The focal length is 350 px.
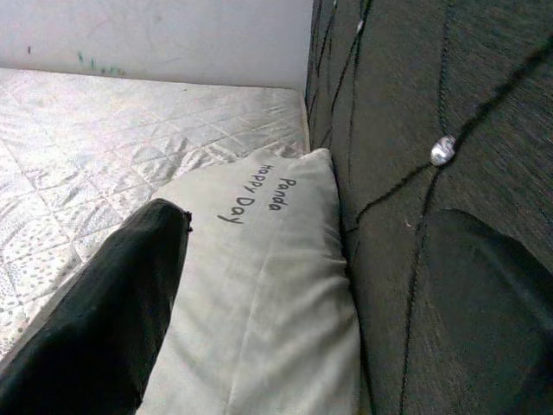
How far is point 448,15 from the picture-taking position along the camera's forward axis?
0.682 feet

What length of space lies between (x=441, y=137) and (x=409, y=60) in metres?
0.093

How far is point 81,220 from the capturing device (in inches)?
26.29

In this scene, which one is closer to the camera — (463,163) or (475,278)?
(475,278)

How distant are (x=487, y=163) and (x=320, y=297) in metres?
0.220

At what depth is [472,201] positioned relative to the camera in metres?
0.166

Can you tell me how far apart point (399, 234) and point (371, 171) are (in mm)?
101

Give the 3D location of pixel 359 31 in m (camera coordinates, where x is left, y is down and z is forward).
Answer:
(-0.101, -0.216, 0.438)

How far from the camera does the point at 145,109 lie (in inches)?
42.95

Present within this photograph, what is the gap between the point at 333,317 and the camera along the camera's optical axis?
33.2 cm

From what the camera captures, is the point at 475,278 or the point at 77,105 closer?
the point at 475,278

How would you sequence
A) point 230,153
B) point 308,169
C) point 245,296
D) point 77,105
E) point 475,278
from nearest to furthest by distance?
point 475,278, point 245,296, point 308,169, point 230,153, point 77,105

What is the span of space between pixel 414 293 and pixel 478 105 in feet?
0.378

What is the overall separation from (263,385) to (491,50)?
0.250m

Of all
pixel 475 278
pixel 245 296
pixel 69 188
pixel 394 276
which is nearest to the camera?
pixel 475 278

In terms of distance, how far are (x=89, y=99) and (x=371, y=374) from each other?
1.181 metres

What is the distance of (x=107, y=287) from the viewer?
2.44 inches

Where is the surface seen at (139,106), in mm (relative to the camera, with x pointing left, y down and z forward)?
(432, -310, 1107)

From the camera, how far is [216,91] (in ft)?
4.076

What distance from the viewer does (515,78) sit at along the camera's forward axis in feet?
0.472

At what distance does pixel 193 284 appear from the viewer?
0.327m

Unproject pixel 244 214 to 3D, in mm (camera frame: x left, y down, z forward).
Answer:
(37, 10, 410)

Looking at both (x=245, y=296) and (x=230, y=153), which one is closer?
(x=245, y=296)
